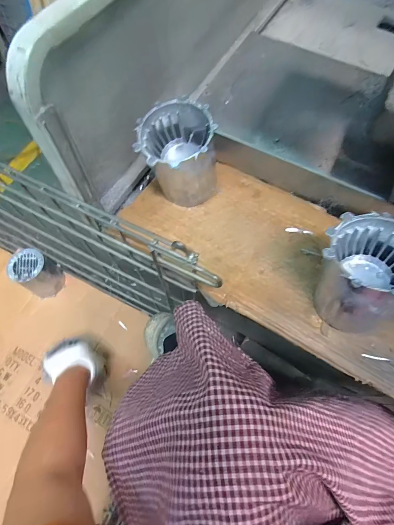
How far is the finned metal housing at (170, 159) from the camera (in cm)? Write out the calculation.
Endpoints: (182, 98), (182, 207)
True size: about 14.9 cm
Size in the image = 207 - 98 = 109 px
Focal length: about 300 px
Depth = focal length * true size / size in the image = 300 * 14.9 / 109 = 41.0 cm
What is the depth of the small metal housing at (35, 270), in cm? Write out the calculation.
Endpoints: (11, 257), (62, 288)
True size: about 15.4 cm
Size in the image = sqrt((62 - 11)^2 + (288 - 257)^2) = 60 px
Depth = focal length * true size / size in the image = 300 * 15.4 / 60 = 77.0 cm
